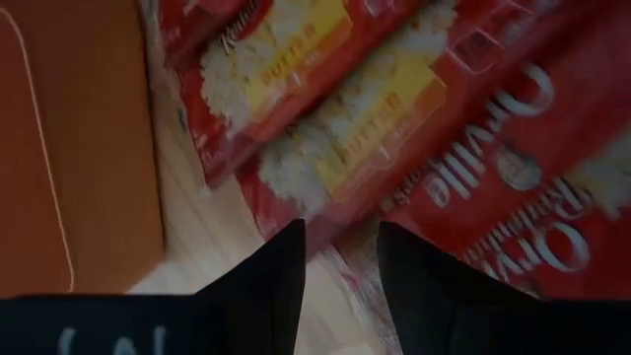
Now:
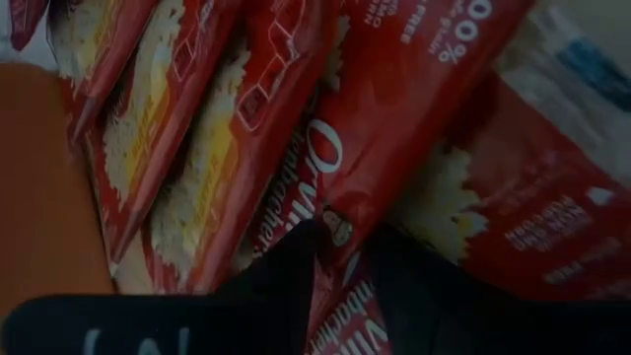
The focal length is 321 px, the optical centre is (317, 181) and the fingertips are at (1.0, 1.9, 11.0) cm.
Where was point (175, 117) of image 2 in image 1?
[355, 50]
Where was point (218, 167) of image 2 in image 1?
[403, 105]
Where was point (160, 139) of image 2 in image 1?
[325, 71]
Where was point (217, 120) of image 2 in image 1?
[405, 59]
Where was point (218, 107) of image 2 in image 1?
[410, 47]
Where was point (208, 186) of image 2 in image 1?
[376, 123]
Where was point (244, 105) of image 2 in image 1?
[460, 46]
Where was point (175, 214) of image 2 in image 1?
[304, 148]
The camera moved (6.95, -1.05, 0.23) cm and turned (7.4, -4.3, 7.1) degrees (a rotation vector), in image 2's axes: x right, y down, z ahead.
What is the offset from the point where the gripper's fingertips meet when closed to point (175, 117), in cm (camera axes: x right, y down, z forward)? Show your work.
Same point in image 1: (355, 50)
Lens distortion: small
Corrected for the turn = (355, 50) rotated by (-7.4, 4.3, -7.1) degrees = (364, 90)
Shift in x = 364 − 175 = 189 px
Pixels from centre = 364 − 317 = 47 px
Depth = (focal length × move right − pixels from centre × move ahead) / shift = (321 × 6.95 − 47 × 0.23) / 189 = (2230.95 − 10.81) / 189 = 2220.14 / 189 = 11.7 cm
Right of the camera = (x − centre x) × depth / focal length = (175 − 317) × 11.7 / 321 = -5.2 cm
Down from the camera = (y − centre y) × depth / focal length = (117 − 181) × 11.7 / 321 = -2.3 cm
From the fingertips = (right, down, depth) − fingertips = (-5.2, -2.3, 11.7) − (1.0, 1.9, 11.0) = (-6.2, -4.2, 0.7) cm
Between the fingers? no
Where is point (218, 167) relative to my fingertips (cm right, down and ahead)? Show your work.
Same point in image 1: (403, 105)
Lens distortion: small
Corrected for the turn = (403, 105) rotated by (-7.4, 4.3, -7.1) degrees = (419, 135)
Shift in x = 419 − 218 = 201 px
Pixels from centre = 419 − 317 = 102 px
Depth = (focal length × move right − pixels from centre × move ahead) / shift = (321 × 6.95 − 102 × 0.23) / 201 = (2230.95 − 23.46) / 201 = 2207.49 / 201 = 11.0 cm
Right of the camera = (x − centre x) × depth / focal length = (218 − 317) × 11.0 / 321 = -3.4 cm
Down from the camera = (y − centre y) × depth / focal length = (167 − 181) × 11.0 / 321 = -0.5 cm
From the fingertips = (right, down, depth) − fingertips = (-3.4, -0.5, 11.0) − (1.0, 1.9, 11.0) = (-4.4, -2.4, 0.0) cm
Between the fingers? no
